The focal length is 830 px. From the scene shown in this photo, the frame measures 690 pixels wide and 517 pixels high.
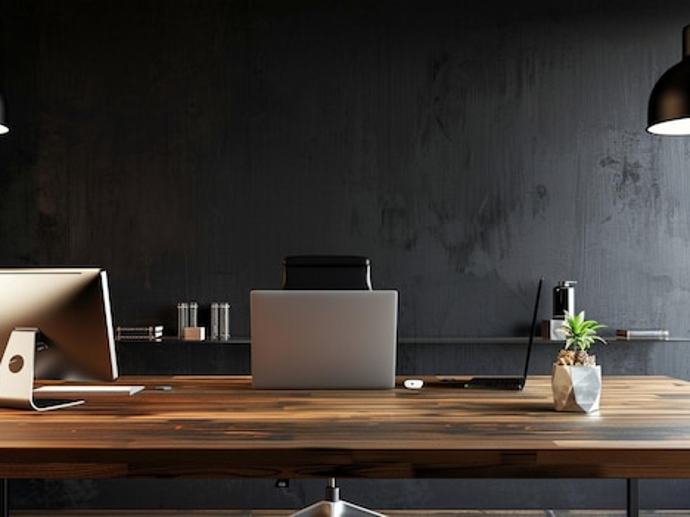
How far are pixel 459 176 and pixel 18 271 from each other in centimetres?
251

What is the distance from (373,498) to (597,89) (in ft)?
7.77

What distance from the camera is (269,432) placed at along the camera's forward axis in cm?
179

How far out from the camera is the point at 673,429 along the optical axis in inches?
71.8

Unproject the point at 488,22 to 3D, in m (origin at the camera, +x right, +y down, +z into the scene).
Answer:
(0.74, -1.21, 4.25)

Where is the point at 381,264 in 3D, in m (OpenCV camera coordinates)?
(0.18, 0.03, 4.20)

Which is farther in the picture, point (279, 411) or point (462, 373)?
point (462, 373)

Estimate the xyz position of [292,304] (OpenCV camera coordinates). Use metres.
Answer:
(-0.16, 0.14, 2.50)

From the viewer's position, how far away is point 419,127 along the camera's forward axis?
4.23 meters

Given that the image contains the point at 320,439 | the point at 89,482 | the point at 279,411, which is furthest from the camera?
the point at 89,482

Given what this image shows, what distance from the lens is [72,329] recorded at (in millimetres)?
2240

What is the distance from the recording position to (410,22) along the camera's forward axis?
4.26m

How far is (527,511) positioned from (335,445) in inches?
110

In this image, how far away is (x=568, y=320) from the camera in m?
2.13

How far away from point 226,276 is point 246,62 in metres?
1.10

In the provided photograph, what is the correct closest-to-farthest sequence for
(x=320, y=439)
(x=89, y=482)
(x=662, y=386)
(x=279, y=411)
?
(x=320, y=439) → (x=279, y=411) → (x=662, y=386) → (x=89, y=482)

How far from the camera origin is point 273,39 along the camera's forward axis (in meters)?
4.24

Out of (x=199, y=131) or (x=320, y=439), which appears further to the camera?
(x=199, y=131)

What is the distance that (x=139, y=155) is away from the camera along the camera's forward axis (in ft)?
13.8

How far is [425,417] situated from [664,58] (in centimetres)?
299

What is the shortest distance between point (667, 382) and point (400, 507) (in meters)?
1.75

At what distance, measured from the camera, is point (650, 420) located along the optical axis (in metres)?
1.95
